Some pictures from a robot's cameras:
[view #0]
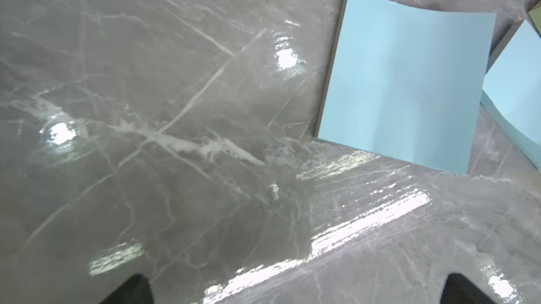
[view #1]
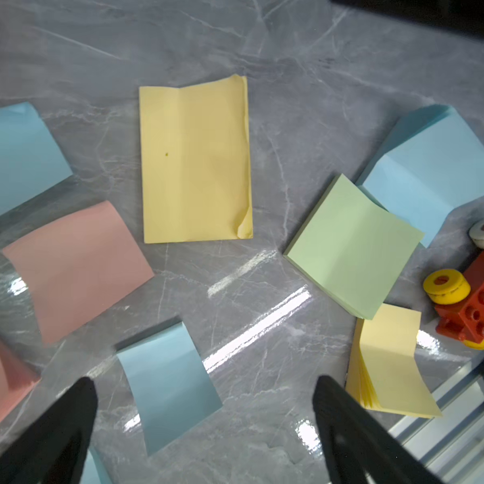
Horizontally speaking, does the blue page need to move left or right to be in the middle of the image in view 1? right
